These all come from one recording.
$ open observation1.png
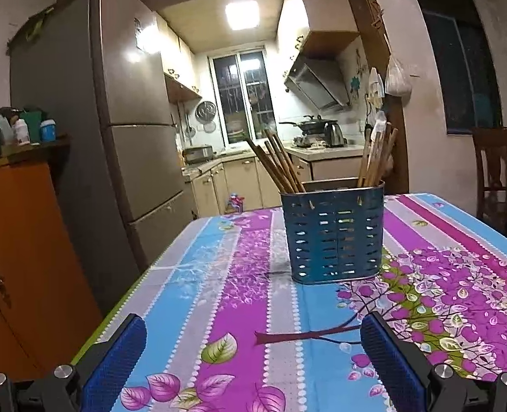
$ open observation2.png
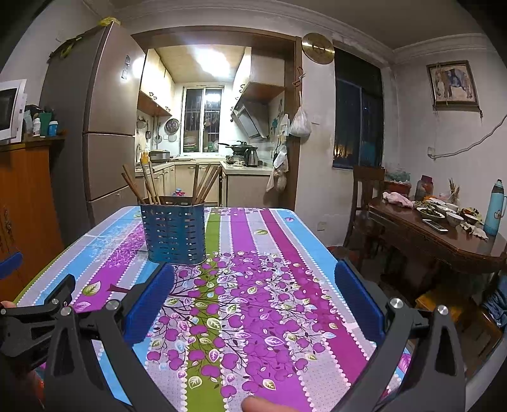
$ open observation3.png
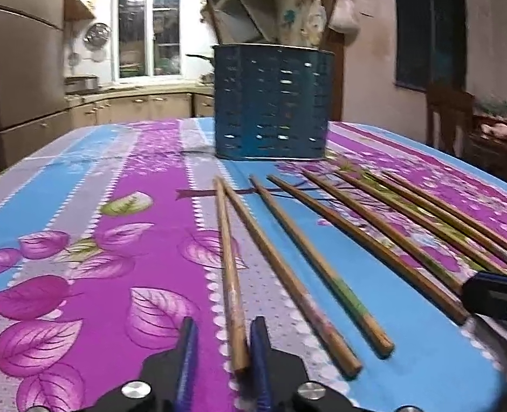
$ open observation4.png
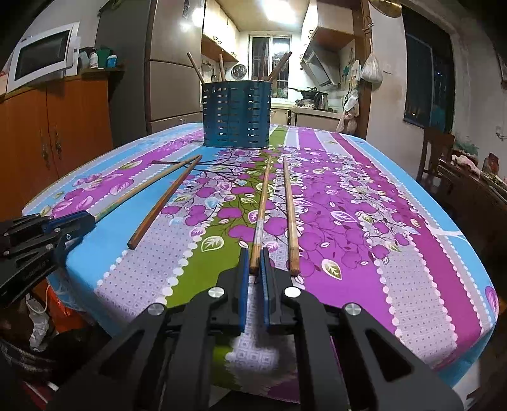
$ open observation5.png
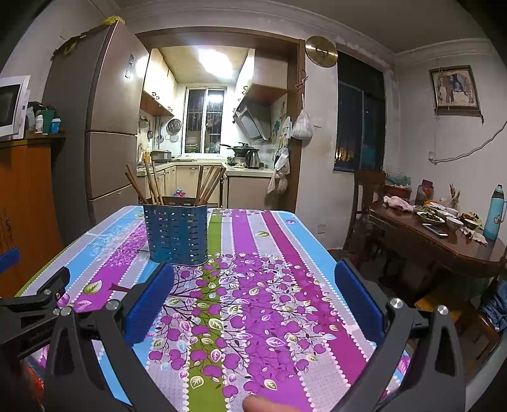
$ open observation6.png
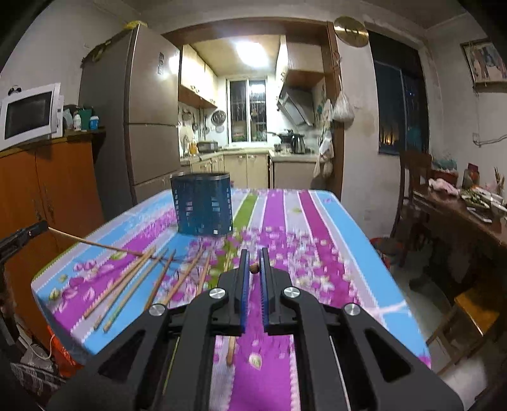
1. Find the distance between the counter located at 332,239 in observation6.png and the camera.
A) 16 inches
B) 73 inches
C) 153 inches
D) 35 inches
A
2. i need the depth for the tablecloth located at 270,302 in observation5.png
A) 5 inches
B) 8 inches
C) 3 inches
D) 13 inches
D
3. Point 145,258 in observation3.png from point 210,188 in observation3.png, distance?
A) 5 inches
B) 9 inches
A
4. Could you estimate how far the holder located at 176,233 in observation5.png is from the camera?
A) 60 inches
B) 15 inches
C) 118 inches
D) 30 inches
B
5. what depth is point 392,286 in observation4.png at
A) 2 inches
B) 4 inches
B
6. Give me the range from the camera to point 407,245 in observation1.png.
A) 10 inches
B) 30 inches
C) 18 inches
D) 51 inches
C
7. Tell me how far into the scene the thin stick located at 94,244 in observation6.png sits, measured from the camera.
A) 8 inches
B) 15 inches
B
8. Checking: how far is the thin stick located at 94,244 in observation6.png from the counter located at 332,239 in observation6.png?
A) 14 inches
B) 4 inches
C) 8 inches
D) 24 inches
D
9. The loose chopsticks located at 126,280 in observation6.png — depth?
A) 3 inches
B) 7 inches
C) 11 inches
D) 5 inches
C
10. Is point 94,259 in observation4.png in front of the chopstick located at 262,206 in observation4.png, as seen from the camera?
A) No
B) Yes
B
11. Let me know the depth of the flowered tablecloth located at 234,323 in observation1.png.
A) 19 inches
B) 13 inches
B
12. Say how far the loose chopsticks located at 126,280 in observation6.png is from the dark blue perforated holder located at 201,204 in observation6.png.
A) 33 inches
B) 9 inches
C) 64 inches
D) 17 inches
B
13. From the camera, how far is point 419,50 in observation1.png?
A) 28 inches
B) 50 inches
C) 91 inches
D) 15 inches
B
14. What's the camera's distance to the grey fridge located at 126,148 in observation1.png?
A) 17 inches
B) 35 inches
B
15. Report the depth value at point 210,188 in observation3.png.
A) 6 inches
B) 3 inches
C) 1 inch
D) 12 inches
D
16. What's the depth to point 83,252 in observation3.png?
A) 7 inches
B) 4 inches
A
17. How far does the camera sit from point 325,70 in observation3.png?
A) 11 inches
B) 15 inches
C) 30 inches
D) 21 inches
B
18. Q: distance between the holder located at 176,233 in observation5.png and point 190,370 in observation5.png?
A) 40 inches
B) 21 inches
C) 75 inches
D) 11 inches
D
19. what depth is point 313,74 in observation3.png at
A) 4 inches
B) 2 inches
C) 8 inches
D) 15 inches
D
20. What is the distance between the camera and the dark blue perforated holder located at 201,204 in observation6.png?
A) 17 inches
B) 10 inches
A
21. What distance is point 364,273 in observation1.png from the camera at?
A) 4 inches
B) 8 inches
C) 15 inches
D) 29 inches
C
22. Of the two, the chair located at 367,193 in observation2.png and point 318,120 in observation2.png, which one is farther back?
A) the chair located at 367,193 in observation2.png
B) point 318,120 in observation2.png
A
